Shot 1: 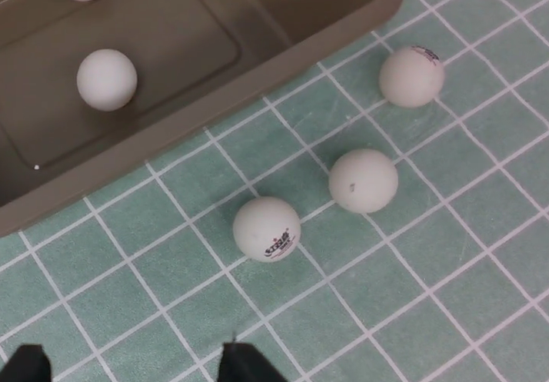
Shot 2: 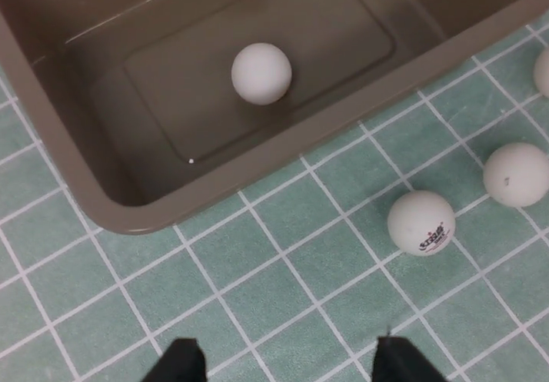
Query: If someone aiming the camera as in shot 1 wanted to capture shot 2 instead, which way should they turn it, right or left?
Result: left
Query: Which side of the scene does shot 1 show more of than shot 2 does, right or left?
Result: right
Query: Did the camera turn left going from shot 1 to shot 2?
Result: yes
